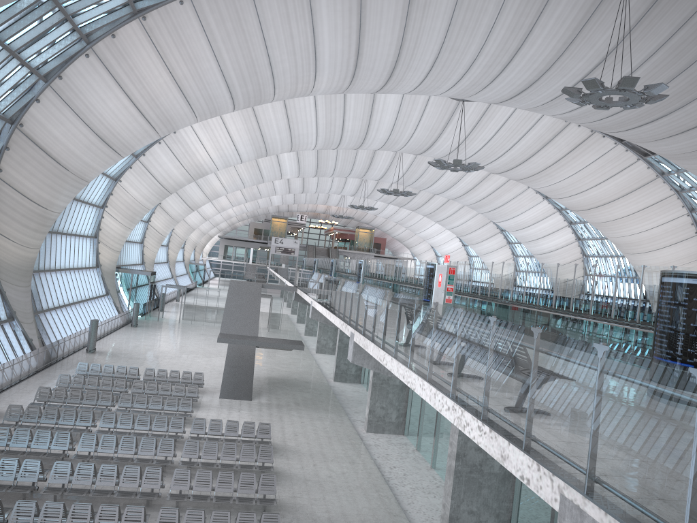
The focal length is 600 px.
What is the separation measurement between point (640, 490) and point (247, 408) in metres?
23.0

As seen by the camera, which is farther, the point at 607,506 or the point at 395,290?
the point at 395,290

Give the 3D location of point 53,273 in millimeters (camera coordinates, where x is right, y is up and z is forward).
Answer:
(-17481, -706, 35762)

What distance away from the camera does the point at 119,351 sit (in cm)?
3504

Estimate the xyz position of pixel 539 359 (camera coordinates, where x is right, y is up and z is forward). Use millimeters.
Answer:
(1602, -820, 5065)

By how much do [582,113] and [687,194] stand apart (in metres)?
18.4

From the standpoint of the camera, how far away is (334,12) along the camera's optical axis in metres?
25.7

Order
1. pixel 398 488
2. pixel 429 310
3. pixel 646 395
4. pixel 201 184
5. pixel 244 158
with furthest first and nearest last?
pixel 201 184 → pixel 244 158 → pixel 398 488 → pixel 429 310 → pixel 646 395

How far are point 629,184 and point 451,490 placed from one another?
1627 inches

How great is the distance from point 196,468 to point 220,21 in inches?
686

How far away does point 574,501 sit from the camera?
4344 millimetres

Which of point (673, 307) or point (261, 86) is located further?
point (261, 86)

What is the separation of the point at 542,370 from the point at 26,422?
19.1 metres

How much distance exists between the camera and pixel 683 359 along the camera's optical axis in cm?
824

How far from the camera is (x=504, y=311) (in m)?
17.1

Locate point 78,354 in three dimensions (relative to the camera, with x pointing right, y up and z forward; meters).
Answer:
(-14.68, -5.05, 32.83)

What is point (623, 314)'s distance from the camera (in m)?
14.2

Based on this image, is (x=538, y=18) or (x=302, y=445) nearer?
(x=302, y=445)

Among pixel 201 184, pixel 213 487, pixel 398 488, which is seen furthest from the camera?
pixel 201 184

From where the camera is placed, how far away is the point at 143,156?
42635 millimetres

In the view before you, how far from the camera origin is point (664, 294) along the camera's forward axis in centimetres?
874

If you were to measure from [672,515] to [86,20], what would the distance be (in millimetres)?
23880

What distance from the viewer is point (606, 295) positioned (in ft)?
49.0
